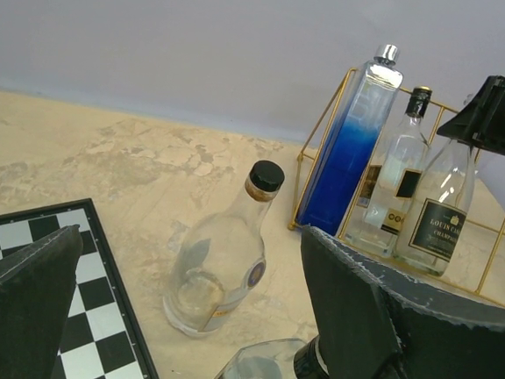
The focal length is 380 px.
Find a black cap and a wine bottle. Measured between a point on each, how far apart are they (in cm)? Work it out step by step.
Black cap: at (266, 175), depth ≈ 31.1 cm
Wine bottle: at (444, 194), depth ≈ 57.4 cm
Gap in the image plane ≈ 31.4 cm
Depth gap = 57.4 − 31.1 = 26.3 cm
Total distance = √(gap in the image plane² + depth gap²) = √(31.4² + 26.3²) = 41.0 cm
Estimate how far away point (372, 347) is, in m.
0.09
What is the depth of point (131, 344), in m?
0.41
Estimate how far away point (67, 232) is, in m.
0.13
